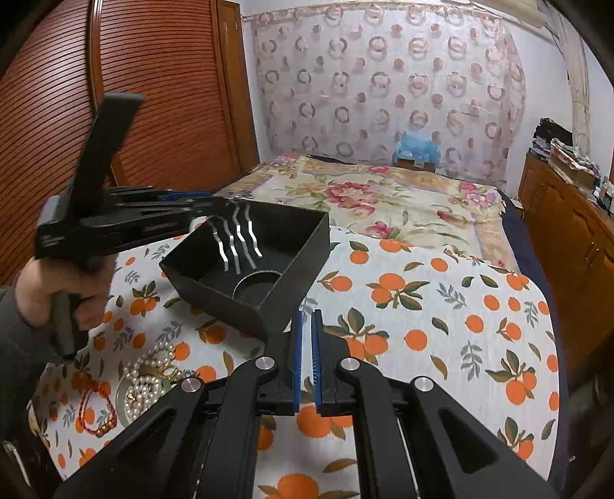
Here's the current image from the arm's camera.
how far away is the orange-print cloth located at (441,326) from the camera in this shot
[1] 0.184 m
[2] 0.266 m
[1] 0.184 m
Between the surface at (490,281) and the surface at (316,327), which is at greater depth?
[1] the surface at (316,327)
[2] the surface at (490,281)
[2] the surface at (490,281)
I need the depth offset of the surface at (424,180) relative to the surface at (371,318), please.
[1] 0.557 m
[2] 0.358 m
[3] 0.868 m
[3] 0.868 m
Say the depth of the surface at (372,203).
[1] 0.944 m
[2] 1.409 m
[1] 0.944 m
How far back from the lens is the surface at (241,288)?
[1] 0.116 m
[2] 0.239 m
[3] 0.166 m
[2] 0.239 m
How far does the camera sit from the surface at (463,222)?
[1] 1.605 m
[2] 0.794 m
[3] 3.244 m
[2] 0.794 m
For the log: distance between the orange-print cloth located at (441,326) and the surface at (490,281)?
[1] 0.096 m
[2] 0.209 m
[1] 0.096 m
